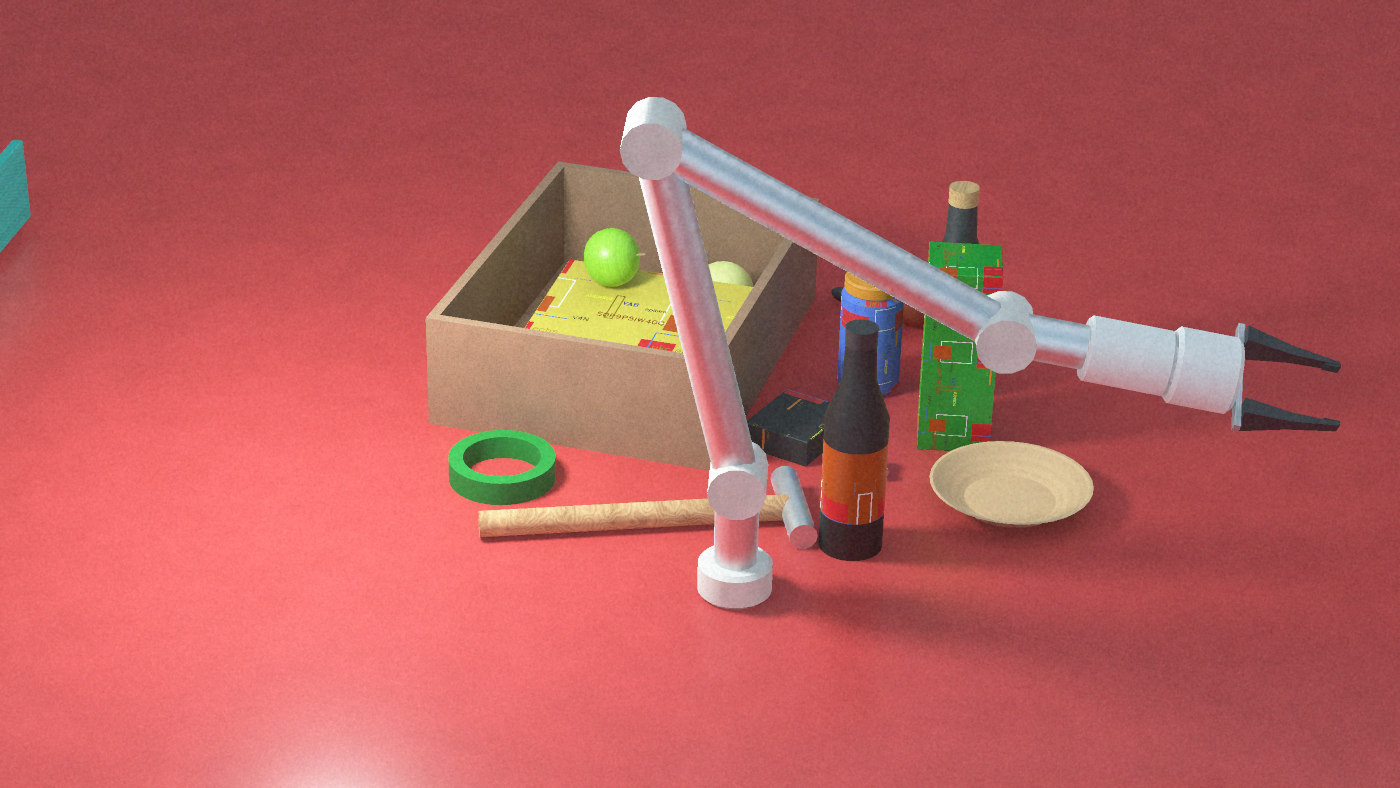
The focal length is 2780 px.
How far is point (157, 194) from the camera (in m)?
3.27
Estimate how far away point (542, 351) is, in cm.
272.6
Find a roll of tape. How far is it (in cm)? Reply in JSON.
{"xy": [502, 485], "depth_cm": 265.9}
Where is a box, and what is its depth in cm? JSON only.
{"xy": [954, 357], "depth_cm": 272.7}
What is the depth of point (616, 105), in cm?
353.3
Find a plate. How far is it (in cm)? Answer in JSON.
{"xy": [1011, 483], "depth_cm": 271.7}
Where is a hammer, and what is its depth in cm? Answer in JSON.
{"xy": [654, 514], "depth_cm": 262.2}
